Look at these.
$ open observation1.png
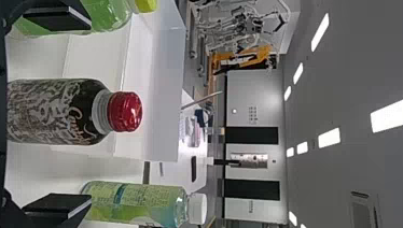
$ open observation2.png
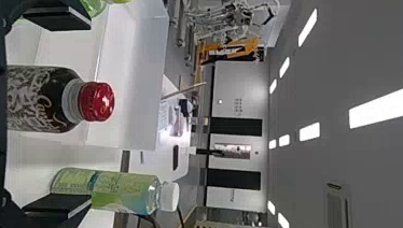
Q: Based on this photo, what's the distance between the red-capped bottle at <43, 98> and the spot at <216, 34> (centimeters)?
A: Approximately 588.0 cm.
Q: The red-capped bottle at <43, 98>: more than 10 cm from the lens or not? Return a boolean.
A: True
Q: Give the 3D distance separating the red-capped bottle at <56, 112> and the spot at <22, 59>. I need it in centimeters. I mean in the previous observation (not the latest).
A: Approximately 12.8 cm.
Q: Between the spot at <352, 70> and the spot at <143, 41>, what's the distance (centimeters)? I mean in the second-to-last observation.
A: Approximately 417.8 cm.
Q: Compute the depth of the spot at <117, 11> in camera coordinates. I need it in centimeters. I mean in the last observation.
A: Approximately 50.2 cm.
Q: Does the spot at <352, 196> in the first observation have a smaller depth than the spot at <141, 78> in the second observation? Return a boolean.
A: False
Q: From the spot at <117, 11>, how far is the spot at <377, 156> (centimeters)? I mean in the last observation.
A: Approximately 309.4 cm.
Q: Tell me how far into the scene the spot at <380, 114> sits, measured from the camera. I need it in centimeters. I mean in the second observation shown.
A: Approximately 255.2 cm.
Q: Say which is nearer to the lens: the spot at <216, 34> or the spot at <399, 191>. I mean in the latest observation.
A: The spot at <399, 191>.
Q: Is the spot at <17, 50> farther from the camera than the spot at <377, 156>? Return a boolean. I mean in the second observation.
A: False
